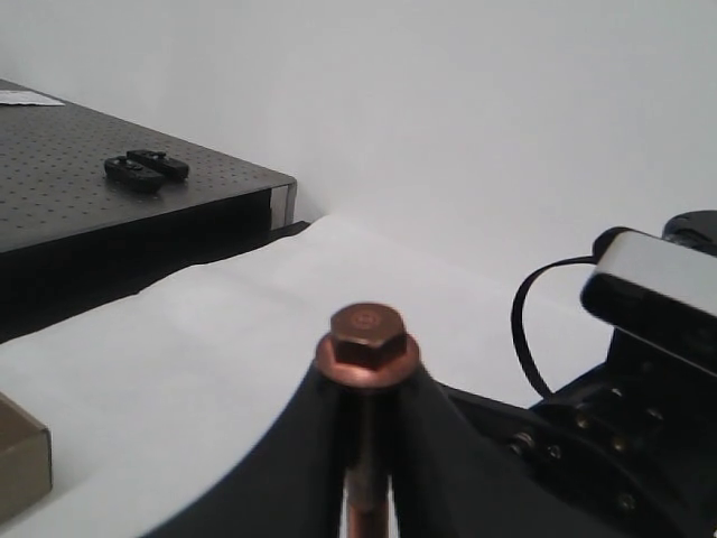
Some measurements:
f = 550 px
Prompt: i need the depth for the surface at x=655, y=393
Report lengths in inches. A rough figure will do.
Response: Close to 8 inches.

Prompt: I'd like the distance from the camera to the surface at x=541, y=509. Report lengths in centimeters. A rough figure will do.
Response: Roughly 6 centimeters from the viewpoint.

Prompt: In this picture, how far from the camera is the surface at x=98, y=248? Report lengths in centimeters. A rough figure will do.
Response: Roughly 62 centimeters from the viewpoint.

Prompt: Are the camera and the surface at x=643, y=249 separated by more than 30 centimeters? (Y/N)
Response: N

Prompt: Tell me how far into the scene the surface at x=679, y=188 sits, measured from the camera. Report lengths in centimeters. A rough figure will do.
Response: Somewhere near 64 centimeters.

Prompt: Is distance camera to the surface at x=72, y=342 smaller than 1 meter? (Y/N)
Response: Y

